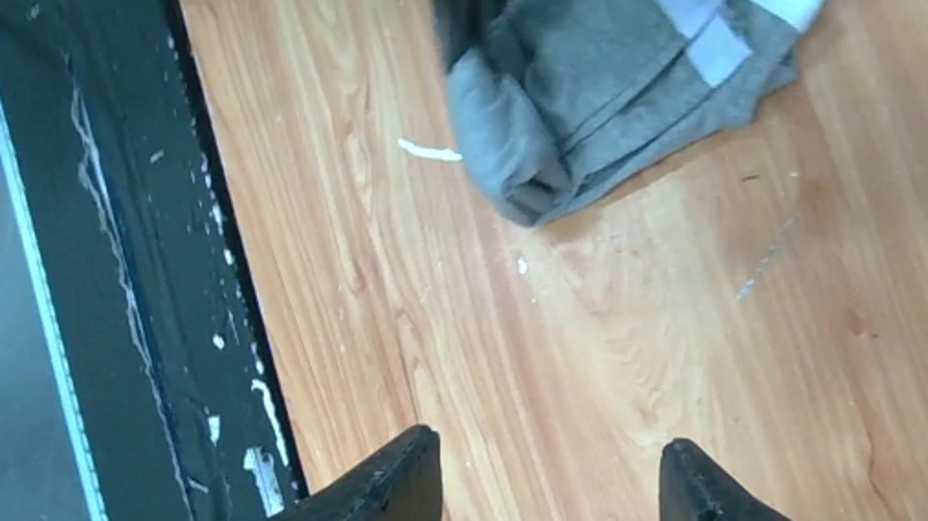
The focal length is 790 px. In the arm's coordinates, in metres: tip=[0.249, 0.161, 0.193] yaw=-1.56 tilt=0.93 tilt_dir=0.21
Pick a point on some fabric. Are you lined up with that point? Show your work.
Fabric: pixel (617, 55)
Spot straight below the gripper: (683, 409)
Gap right in the image ~ -0.021 m
Gap up in the image ~ 0.141 m
Image right, in the arm's axes = (cos(yaw), sin(yaw)) = (cos(-1.56), sin(-1.56)) = (0.011, -1.000)
Image up, in the arm's axes = (-sin(yaw), cos(yaw)) = (1.000, 0.011)
Move = gap right * image right + gap up * image up = -0.021 * (0.011, -1.000) + 0.141 * (1.000, 0.011) = (0.141, 0.023) m
Goal = tip + move = (0.249, 0.161) + (0.141, 0.023) = (0.390, 0.184) m
Length of the move = sqrt(0.141**2 + 0.023**2) = 0.143 m
Lined up (within 0.02 m)? 0.143 >= 0.02, so no
